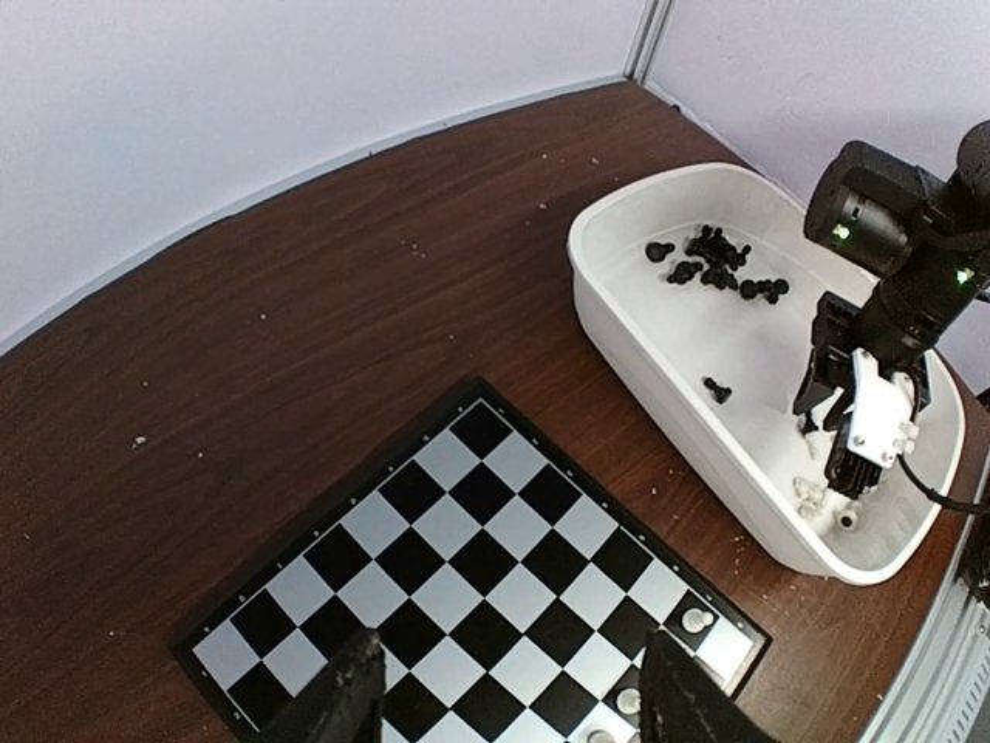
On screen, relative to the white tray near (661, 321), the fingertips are lower.
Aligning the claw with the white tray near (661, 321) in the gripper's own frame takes 126 millimeters to the right and 40 millimeters down.
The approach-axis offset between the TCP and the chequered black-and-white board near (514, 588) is 160 millimeters.
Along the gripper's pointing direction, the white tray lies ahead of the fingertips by 357 millimeters.
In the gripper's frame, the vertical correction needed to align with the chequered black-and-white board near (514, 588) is 148 millimeters down.
